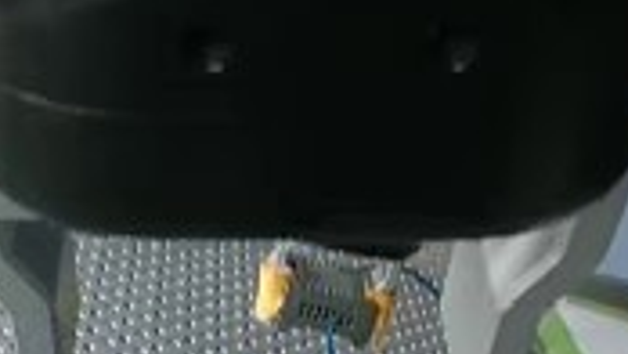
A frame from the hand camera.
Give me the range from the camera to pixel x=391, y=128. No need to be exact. About 4 in
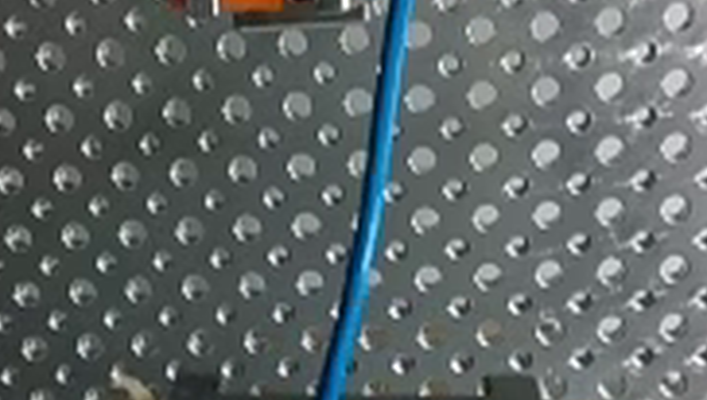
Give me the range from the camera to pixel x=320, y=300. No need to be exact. About 16 in
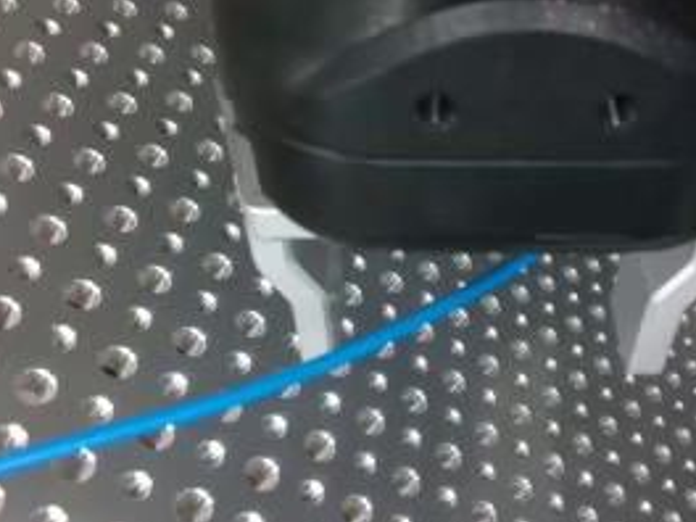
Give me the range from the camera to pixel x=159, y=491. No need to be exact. About 7 in
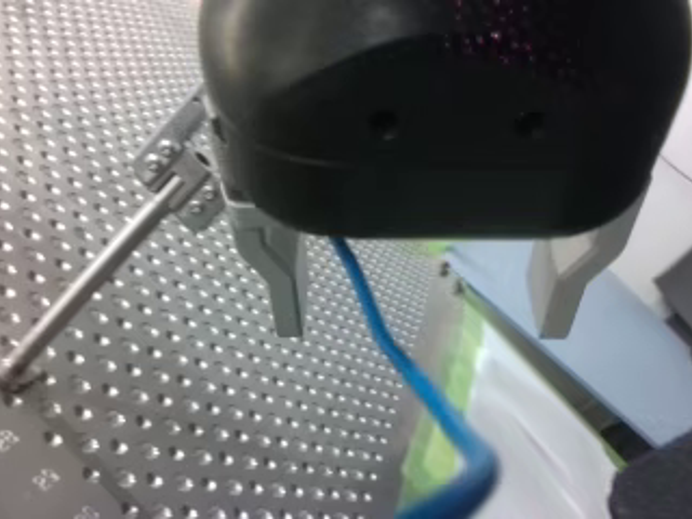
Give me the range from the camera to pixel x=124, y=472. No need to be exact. About 11 in
